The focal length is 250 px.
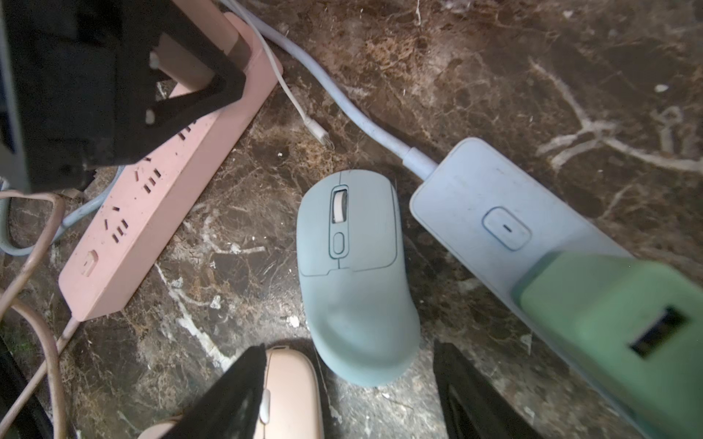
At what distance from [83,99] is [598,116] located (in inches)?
8.55

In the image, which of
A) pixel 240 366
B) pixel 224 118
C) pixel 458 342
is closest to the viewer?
pixel 240 366

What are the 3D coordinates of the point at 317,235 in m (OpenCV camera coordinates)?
(-0.016, 0.008, 0.124)

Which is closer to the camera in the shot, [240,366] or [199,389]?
[240,366]

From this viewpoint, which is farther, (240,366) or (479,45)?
(479,45)

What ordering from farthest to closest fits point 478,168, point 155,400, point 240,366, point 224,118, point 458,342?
point 155,400 → point 224,118 → point 458,342 → point 478,168 → point 240,366

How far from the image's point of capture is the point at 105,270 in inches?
6.82

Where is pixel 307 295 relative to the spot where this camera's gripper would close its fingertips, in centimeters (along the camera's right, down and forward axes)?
(-2.1, -1.5, 2.3)

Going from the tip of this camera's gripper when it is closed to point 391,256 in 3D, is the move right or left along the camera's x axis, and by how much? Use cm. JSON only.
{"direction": "right", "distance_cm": 1.9}

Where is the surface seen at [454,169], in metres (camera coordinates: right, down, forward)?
(0.048, -0.021, 0.113)

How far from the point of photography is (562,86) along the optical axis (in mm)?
127

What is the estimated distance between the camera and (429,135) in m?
0.14

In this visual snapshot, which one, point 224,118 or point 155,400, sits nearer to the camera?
point 224,118

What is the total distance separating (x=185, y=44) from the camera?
10.7 centimetres

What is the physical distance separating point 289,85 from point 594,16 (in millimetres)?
175

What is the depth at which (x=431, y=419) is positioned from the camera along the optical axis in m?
0.13

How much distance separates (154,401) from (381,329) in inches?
8.00

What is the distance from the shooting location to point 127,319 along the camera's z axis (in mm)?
203

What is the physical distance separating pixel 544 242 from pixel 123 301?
0.926ft

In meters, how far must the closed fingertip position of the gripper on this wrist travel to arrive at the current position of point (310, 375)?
0.06

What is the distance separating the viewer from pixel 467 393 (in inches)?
2.75

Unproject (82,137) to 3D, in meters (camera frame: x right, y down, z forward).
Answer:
(-0.095, -0.027, 0.088)

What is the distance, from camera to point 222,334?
6.89 inches

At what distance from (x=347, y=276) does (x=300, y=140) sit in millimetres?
98

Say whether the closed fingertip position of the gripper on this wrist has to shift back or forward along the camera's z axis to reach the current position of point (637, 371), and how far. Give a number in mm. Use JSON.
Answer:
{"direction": "back", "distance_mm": 40}

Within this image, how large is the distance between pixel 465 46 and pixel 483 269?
0.12 m

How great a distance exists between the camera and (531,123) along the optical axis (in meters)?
0.13
